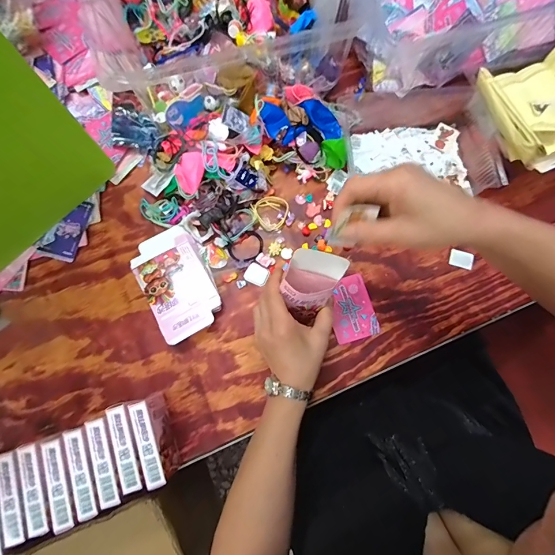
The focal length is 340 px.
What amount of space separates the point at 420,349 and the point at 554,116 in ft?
1.19

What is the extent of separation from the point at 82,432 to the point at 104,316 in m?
0.15

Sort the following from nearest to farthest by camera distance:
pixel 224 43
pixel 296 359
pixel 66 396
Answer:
pixel 296 359 → pixel 66 396 → pixel 224 43

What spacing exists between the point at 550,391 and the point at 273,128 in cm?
74.1

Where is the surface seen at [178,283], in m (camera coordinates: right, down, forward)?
(-0.134, 0.008, 0.460)

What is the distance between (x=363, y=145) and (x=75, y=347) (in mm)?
508

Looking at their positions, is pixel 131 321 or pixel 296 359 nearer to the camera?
pixel 296 359

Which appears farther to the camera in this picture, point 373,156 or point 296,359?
point 373,156

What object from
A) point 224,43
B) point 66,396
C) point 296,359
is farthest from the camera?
point 224,43

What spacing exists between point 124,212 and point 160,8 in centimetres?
31.8

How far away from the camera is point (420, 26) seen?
0.51 m

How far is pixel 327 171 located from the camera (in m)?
0.50

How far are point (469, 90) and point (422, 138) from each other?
9.1 cm

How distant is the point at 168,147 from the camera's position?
1.559 ft

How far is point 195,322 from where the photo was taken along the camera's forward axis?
448 mm

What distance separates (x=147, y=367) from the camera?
45.8cm

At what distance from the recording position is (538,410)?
2.297 ft

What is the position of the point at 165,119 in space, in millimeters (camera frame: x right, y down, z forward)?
(-160, -227, 488)

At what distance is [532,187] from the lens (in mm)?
517

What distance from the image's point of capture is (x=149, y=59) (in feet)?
1.73

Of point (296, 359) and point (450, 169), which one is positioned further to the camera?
point (450, 169)

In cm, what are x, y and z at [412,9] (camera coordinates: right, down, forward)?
(20.1, -40.0, 50.7)

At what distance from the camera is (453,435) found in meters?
0.46
